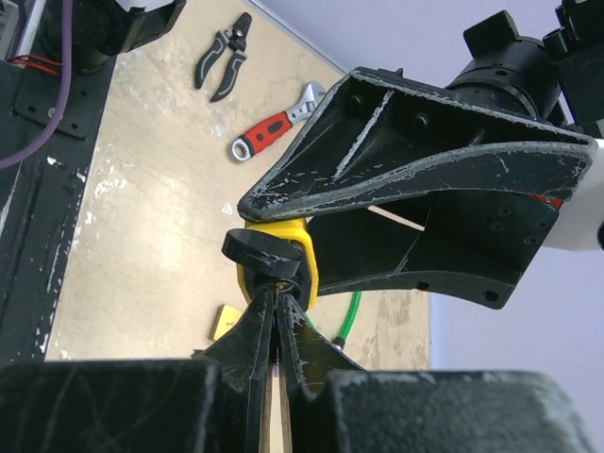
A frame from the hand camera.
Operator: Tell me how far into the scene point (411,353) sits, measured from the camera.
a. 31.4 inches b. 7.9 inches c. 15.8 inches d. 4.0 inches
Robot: a.
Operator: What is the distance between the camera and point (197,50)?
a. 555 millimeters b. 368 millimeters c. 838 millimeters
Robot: a.
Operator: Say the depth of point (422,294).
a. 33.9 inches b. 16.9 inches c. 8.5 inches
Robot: a.
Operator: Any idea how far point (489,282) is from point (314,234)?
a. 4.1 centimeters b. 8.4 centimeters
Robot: b.
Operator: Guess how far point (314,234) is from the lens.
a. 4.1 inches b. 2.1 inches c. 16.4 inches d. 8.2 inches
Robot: d.
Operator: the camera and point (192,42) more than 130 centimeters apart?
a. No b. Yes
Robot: a.
